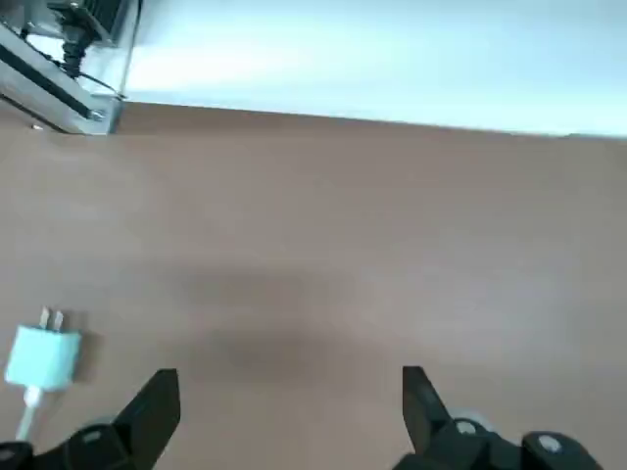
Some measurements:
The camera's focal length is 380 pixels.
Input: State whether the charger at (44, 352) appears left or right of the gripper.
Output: The charger at (44, 352)? left.
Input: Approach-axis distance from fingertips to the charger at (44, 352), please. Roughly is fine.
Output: 6 inches.
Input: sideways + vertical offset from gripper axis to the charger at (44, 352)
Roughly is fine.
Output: It's 8 inches left and 2 inches down in the gripper's frame.
